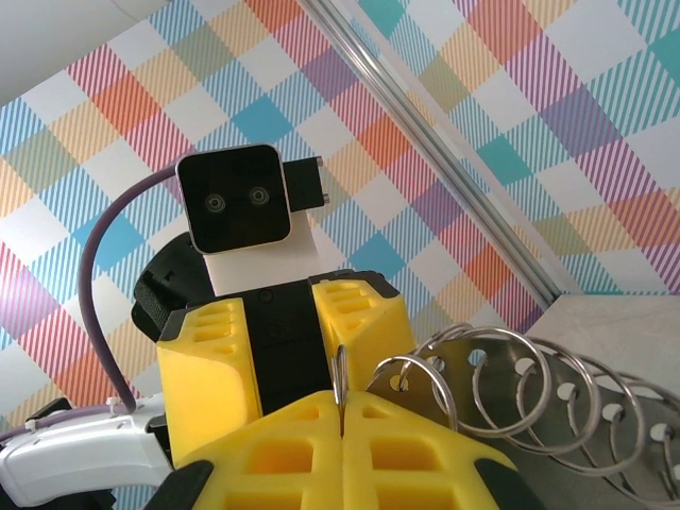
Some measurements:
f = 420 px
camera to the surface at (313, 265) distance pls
19 cm
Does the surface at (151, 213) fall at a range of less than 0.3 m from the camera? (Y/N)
N
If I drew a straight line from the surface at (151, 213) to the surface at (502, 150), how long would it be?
64 cm
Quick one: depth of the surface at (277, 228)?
18 cm
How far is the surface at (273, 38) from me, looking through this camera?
82 cm
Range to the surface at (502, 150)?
73 cm
